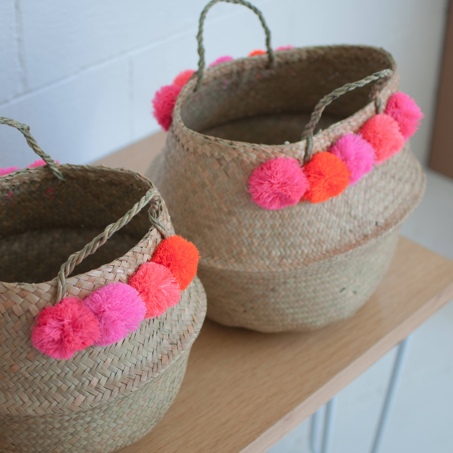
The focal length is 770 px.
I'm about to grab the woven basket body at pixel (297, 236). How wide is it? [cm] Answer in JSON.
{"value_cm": 31.9}

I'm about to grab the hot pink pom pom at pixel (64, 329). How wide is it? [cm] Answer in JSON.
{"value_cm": 5.9}

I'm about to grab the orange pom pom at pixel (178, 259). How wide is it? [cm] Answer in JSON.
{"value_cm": 4.7}

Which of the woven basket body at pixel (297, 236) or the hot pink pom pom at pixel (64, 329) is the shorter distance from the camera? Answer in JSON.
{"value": "hot pink pom pom"}

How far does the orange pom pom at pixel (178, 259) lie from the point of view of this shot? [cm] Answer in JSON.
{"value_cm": 74.5}

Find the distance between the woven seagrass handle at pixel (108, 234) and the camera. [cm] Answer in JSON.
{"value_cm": 69.2}

